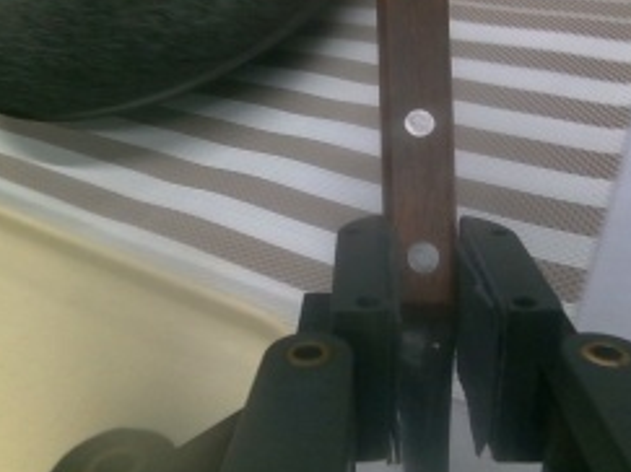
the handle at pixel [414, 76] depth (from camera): 9.0 cm
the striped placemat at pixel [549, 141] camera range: 17.9 cm
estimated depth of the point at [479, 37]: 21.7 cm
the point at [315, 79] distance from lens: 22.9 cm
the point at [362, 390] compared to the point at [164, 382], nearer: the point at [362, 390]
